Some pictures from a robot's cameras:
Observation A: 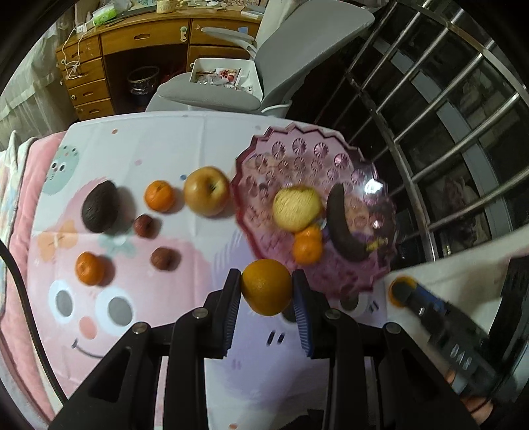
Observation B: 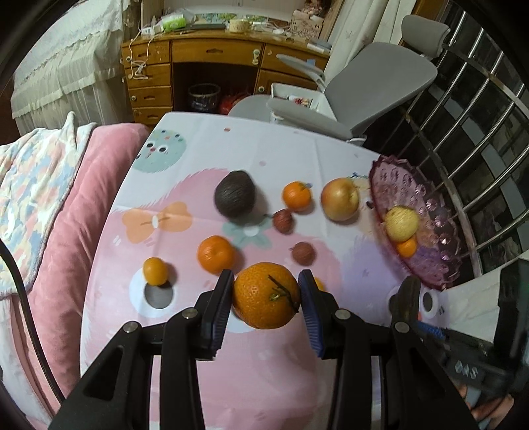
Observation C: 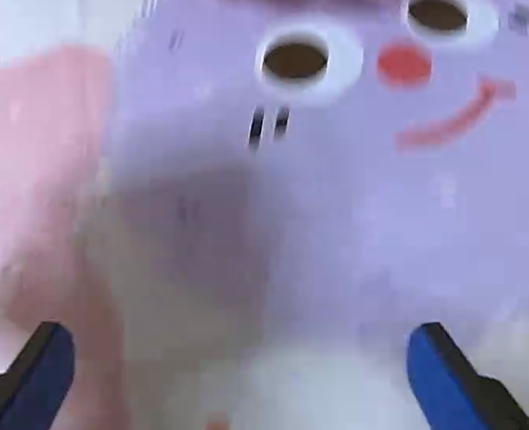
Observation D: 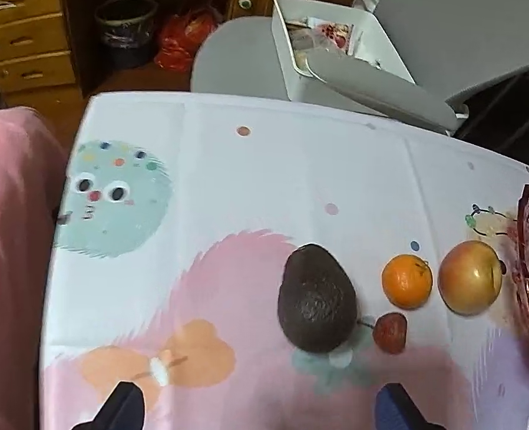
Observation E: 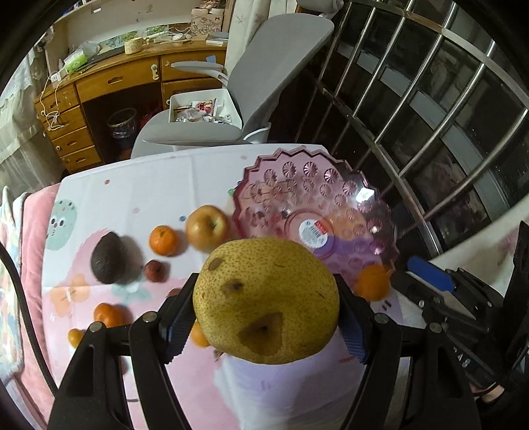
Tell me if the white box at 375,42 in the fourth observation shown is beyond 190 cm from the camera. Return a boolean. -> False
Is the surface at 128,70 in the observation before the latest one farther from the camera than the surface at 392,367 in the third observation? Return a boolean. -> True
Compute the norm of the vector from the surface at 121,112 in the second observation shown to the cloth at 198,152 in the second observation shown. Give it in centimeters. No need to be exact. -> 127 cm
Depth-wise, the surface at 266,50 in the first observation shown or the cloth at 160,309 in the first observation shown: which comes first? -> The cloth at 160,309 in the first observation shown
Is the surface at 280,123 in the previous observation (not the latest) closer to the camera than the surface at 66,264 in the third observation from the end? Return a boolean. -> False
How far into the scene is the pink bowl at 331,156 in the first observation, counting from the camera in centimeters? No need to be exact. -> 34 cm
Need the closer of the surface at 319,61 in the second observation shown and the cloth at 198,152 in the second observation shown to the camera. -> The cloth at 198,152 in the second observation shown
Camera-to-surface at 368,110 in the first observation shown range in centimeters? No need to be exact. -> 47 cm
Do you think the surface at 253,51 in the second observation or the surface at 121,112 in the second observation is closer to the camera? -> The surface at 253,51 in the second observation
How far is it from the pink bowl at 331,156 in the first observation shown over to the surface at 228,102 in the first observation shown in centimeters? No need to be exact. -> 24 cm
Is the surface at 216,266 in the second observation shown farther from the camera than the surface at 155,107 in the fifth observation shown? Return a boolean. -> False
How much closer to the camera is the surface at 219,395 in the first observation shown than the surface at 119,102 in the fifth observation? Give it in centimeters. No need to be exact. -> 81 cm
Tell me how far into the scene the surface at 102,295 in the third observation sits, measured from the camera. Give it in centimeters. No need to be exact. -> 25 cm
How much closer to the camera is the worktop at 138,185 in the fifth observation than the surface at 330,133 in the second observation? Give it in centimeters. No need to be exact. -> 11 cm
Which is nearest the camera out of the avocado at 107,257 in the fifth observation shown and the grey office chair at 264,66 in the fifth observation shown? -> The avocado
